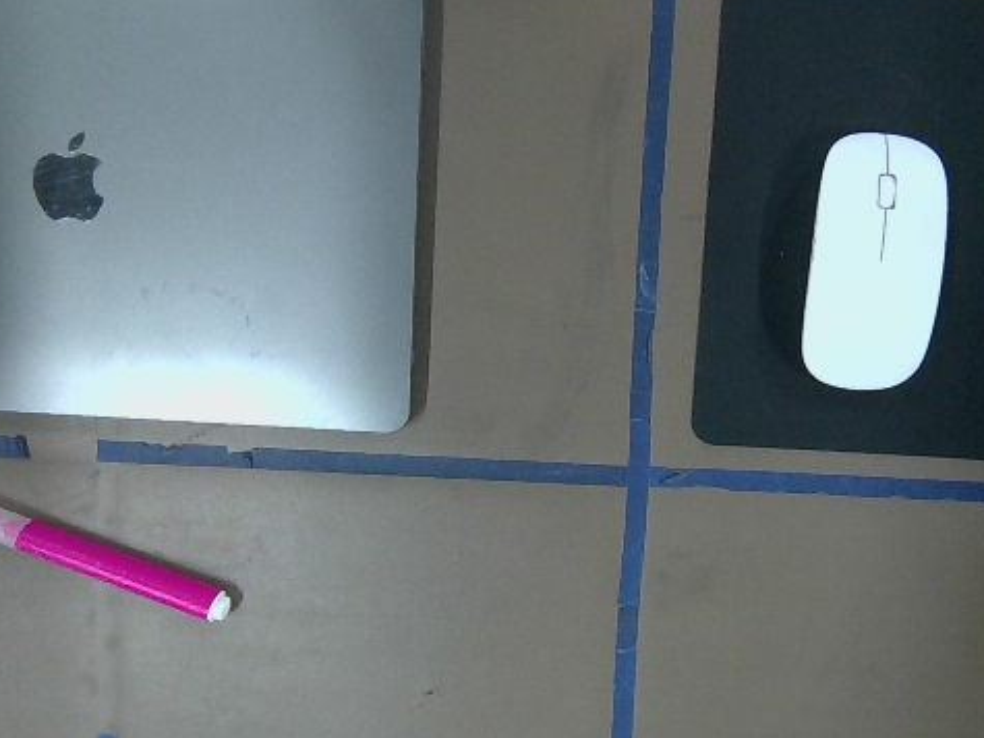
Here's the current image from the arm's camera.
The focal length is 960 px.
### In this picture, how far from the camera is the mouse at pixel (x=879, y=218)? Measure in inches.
16.4

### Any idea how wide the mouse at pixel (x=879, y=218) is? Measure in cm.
5.7

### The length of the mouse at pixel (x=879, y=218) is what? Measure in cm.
11.1

